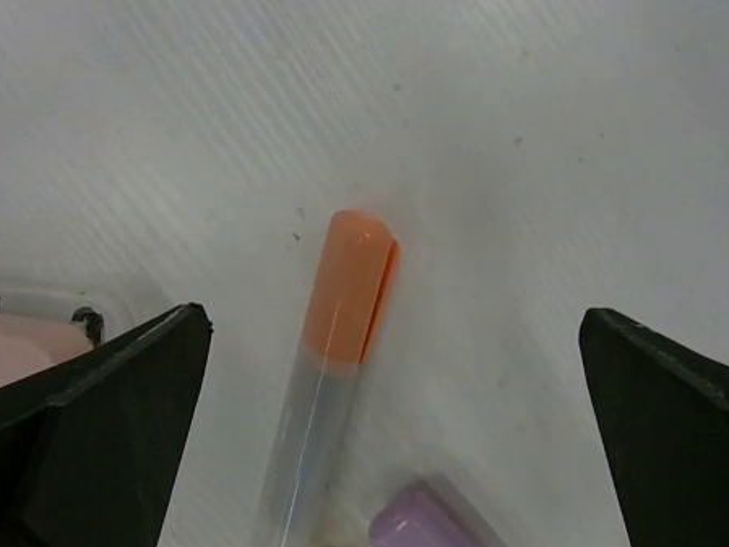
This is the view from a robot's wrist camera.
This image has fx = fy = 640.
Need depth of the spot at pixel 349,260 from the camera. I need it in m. 0.190 meters
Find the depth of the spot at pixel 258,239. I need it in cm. 19.9 centimeters
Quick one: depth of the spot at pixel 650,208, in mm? 192 millimeters
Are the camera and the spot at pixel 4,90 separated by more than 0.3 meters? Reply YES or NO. NO
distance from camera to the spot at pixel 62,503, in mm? 91 millimeters
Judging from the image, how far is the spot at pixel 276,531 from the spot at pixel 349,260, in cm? 9.8 centimeters
